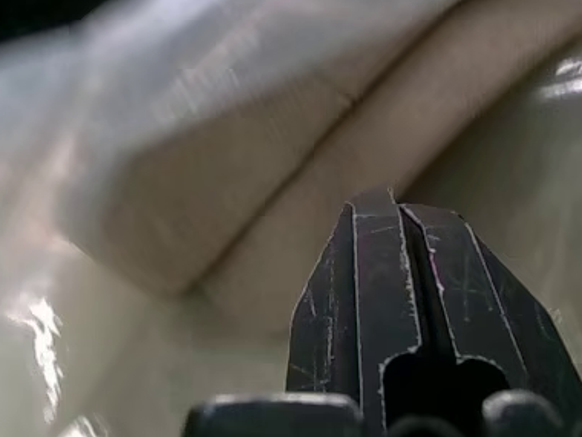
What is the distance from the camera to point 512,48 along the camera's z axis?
0.129 m

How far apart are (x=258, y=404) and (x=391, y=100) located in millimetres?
90

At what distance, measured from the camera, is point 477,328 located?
0.209 feet

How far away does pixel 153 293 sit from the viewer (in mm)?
171

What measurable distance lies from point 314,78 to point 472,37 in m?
0.037

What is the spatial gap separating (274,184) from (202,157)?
18mm

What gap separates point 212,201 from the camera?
14.7 centimetres

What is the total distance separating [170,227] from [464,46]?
8.2 centimetres

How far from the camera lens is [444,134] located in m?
0.130

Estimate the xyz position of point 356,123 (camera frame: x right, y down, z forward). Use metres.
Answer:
(0.015, -0.022, 0.137)

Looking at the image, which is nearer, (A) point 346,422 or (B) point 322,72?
(A) point 346,422

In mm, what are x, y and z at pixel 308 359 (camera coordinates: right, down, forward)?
(2, 15, 67)

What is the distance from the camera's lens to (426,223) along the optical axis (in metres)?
0.081

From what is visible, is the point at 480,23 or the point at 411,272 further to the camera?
the point at 480,23

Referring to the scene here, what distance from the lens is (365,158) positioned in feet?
0.447

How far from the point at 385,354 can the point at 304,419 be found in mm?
11

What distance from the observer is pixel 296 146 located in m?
0.138

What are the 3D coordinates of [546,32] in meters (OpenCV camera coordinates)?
(0.058, -0.042, 0.131)

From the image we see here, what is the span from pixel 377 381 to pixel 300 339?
1.3 cm

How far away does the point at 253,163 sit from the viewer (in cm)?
14.2
